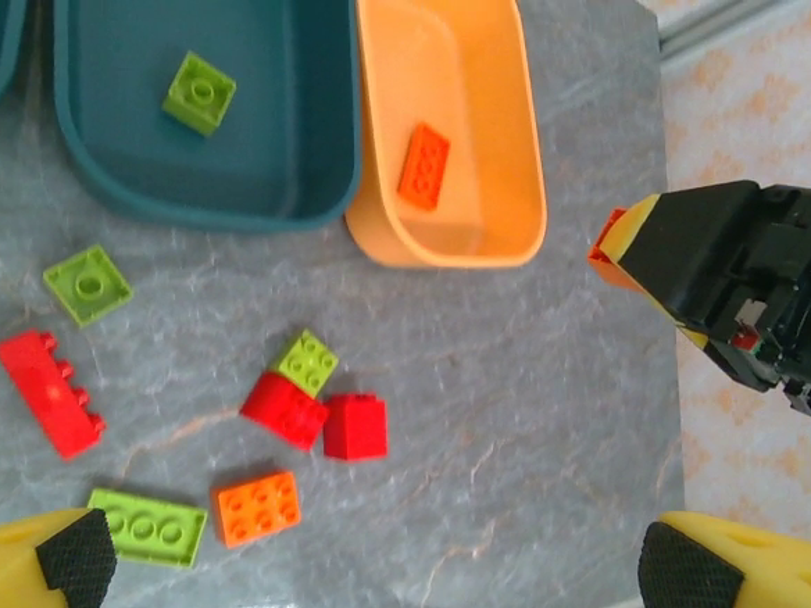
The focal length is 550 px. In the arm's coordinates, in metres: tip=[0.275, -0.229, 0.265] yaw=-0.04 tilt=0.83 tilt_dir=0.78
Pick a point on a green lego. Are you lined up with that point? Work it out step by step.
Green lego: at (152, 530)
Spot straight below the gripper: (106, 446)
Gap right in the image ≈ 0.024 m
Gap up in the image ≈ -0.047 m
Image right, in the arm's axes = (cos(yaw), sin(yaw)) = (cos(-0.04), sin(-0.04)) = (0.999, -0.040)
Image up, in the arm's axes = (-sin(yaw), cos(yaw)) = (0.040, 0.999)
Move = gap right × image right + gap up × image up = 0.024 × (0.999, -0.040) + (-0.047) × (0.040, 0.999) = (0.022, -0.048) m
Goal = tip + move = (0.275, -0.229) + (0.022, -0.048) = (0.297, -0.277) m
Distance to move = √(0.022² + (-0.048)²) = 0.053 m
Lined up (within 0.02 m)? 0.053 ≥ 0.02, so no
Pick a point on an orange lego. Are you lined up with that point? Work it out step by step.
Orange lego: at (254, 510)
Spot straight below the gripper: (106, 446)
Gap right in the image ≈ 0.080 m
Gap up in the image ≈ -0.041 m
Image right, in the arm's axes = (cos(yaw), sin(yaw)) = (cos(-0.04), sin(-0.04)) = (0.999, -0.040)
Image up, in the arm's axes = (-sin(yaw), cos(yaw)) = (0.040, 0.999)
Move = gap right × image right + gap up × image up = 0.080 × (0.999, -0.040) + (-0.041) × (0.040, 0.999) = (0.078, -0.044) m
Goal = tip + move = (0.275, -0.229) + (0.078, -0.044) = (0.353, -0.273) m
Distance to move = √(0.078² + (-0.044)²) = 0.090 m
Lined up (within 0.02 m)? 0.090 ≥ 0.02, so no
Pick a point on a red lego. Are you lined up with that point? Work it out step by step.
Red lego: at (72, 429)
Spot straight below the gripper: (106, 446)
Gap right in the image ≈ -0.020 m
Gap up in the image ≈ 0.011 m
Image right, in the arm's axes = (cos(yaw), sin(yaw)) = (cos(-0.04), sin(-0.04)) = (0.999, -0.040)
Image up, in the arm's axes = (-sin(yaw), cos(yaw)) = (0.040, 0.999)
Move = gap right × image right + gap up × image up = -0.020 × (0.999, -0.040) + 0.011 × (0.040, 0.999) = (-0.020, 0.012) m
Goal = tip + move = (0.275, -0.229) + (-0.020, 0.012) = (0.255, -0.217) m
Distance to move = √((-0.020)² + 0.012²) = 0.023 m
Lined up (within 0.02 m)? 0.023 ≥ 0.02, so no
